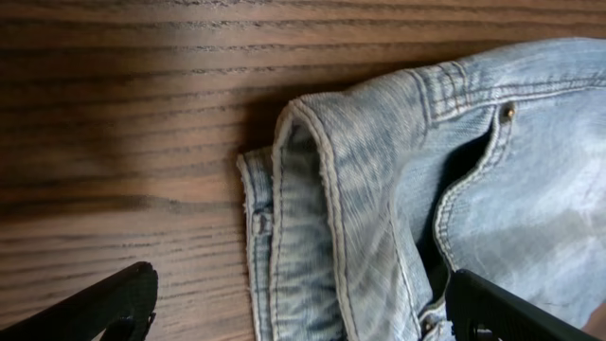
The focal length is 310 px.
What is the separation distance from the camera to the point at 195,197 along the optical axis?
0.121 metres

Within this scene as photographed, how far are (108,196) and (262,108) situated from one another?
0.064m

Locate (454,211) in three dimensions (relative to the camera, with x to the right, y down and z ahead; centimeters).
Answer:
(7.8, 2.1, 15.9)

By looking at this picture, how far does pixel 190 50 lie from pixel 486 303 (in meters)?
0.115

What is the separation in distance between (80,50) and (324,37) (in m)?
0.083

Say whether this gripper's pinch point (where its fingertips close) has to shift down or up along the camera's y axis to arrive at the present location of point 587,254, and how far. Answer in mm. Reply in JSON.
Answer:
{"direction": "down", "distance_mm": 28}

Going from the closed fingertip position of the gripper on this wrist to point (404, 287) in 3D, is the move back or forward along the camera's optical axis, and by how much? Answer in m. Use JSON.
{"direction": "forward", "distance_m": 0.018}

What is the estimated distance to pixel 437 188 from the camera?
0.499ft

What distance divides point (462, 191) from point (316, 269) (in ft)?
0.265

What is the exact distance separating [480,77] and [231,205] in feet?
0.344

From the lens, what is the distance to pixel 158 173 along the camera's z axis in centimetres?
11.2

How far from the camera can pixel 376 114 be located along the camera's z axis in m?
0.090

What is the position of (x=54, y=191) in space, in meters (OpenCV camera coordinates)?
(-0.082, 0.007, 0.099)

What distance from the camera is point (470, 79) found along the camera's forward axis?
0.334 ft

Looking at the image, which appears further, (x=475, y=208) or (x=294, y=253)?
(x=475, y=208)

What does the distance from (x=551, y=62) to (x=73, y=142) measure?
0.180 metres

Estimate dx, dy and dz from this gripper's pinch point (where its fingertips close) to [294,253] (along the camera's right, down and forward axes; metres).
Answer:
(-0.003, -0.001, 0.029)

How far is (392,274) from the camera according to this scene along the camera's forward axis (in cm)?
10.7

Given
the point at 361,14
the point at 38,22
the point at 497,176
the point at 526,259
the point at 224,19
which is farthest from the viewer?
the point at 526,259

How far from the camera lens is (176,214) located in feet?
0.393

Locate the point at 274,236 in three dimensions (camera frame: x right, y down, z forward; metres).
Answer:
(-0.012, 0.025, 0.119)

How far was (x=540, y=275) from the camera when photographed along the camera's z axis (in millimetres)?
194

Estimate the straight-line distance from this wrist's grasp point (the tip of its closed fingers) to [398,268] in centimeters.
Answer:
3.7

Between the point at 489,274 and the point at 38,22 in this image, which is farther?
the point at 489,274

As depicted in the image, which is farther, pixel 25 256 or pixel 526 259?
pixel 526 259

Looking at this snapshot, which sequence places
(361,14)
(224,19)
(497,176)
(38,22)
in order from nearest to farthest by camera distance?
(38,22) → (224,19) → (361,14) → (497,176)

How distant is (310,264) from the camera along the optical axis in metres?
0.131
